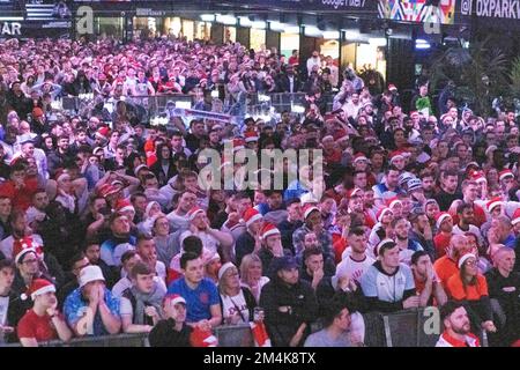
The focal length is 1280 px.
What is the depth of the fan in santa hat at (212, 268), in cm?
963.3
